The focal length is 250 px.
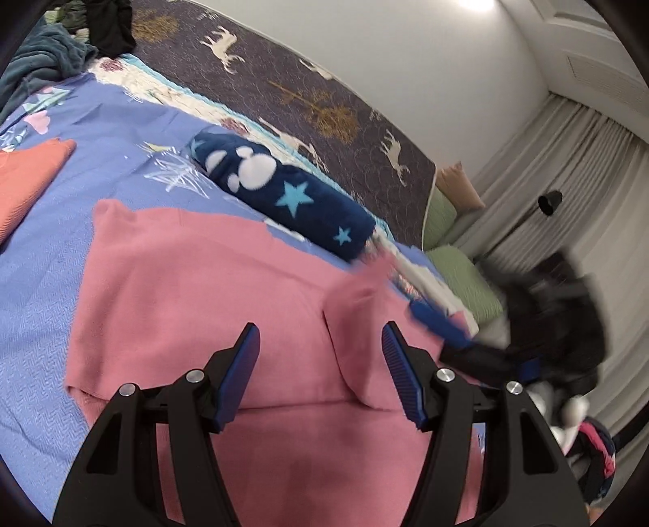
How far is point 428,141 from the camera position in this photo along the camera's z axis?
4.232ft

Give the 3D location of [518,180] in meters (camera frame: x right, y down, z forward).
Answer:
(1.311, -0.554, 1.220)

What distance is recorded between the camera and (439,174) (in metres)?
1.345

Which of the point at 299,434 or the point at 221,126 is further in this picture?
the point at 221,126

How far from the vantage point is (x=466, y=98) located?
3.691 ft

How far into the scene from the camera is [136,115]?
0.353 metres

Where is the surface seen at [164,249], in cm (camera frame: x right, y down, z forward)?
(-11.4, -1.0, 15.5)

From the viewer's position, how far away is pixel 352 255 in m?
0.386

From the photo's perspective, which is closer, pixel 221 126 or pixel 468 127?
pixel 221 126

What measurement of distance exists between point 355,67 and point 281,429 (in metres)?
1.372

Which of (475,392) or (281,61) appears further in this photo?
(281,61)

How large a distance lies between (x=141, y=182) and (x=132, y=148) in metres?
0.113

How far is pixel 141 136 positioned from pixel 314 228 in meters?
0.385

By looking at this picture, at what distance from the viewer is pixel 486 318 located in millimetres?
1040

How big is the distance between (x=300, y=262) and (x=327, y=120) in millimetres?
907

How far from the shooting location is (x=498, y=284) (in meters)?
0.101

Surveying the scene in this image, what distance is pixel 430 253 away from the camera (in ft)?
4.565

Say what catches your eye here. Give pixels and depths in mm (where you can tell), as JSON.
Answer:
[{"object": "curtain", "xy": [568, 170]}, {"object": "teal blanket", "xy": [44, 61]}, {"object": "rolled navy blanket", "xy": [283, 190], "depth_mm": 361}, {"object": "lilac-blue bed sheet", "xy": [81, 134]}, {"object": "folded orange cloth", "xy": [29, 178]}, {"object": "pink garment", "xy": [194, 283], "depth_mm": 154}]
